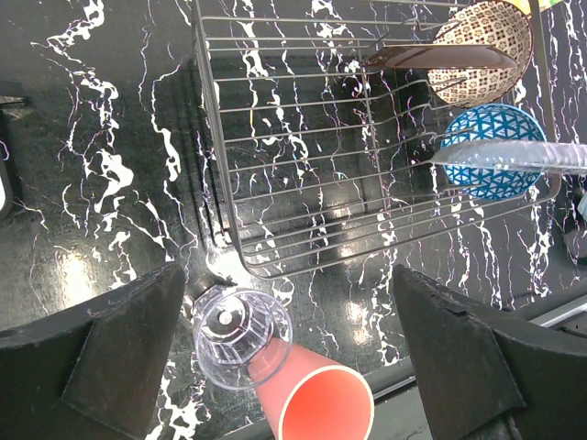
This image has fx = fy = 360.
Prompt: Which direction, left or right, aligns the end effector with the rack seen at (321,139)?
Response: right

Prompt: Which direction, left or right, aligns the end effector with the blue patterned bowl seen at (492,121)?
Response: right

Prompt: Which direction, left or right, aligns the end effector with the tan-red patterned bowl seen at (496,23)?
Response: right

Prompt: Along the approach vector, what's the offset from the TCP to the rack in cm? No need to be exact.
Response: 27

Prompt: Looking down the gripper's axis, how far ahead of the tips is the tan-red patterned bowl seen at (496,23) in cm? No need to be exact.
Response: 35

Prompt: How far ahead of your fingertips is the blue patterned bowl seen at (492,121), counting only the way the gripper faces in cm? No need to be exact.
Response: 30

